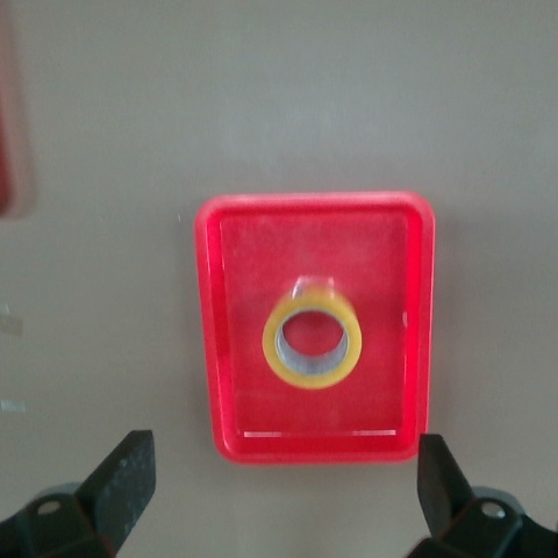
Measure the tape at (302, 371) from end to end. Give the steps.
True size: about 11.6 cm
Endpoints: (311, 287), (311, 388)
Apparent size = 388 - 287 = 101 px
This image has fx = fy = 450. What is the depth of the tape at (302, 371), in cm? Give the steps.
Distance = focal length * true size / apparent size = 450 * 11.6 / 101 = 51.7 cm
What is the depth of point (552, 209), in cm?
51.7
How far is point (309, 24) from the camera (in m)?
0.475
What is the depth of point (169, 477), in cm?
60.9
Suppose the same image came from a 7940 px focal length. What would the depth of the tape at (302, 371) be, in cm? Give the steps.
Distance = focal length * true size / apparent size = 7940 * 11.6 / 101 = 911.9 cm
